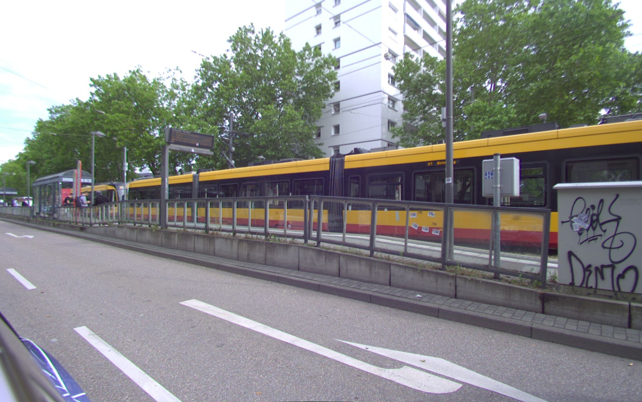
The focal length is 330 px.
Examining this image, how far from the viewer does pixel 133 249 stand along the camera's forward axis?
10.6 metres

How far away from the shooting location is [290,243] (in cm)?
678

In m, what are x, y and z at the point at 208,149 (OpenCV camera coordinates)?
(-3.81, -1.73, 11.88)

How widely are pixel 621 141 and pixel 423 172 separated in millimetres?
4823

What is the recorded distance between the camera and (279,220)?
50.8 ft

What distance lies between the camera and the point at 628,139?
7.77 m

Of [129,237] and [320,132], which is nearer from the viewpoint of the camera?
[129,237]

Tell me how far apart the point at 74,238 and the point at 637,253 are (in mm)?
18406

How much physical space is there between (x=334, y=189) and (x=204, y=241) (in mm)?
6175

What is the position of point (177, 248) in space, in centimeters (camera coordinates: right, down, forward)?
(-405, 138, 973)

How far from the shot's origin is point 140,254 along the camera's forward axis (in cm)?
988

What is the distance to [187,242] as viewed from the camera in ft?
30.7

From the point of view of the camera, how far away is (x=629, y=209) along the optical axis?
3.50 metres

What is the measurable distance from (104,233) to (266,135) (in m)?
23.2

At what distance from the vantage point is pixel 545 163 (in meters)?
8.79

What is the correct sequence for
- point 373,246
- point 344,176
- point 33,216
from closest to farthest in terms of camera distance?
1. point 373,246
2. point 344,176
3. point 33,216

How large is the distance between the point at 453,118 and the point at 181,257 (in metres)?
7.11

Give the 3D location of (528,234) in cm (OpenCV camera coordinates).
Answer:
(575, 91, 903)

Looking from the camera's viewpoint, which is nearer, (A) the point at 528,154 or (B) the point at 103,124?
(A) the point at 528,154

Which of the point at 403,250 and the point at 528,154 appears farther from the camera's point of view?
the point at 528,154

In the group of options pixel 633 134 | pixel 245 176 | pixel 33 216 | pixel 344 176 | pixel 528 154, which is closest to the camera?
pixel 633 134

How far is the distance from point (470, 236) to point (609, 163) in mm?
4530

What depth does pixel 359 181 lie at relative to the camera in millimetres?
15256
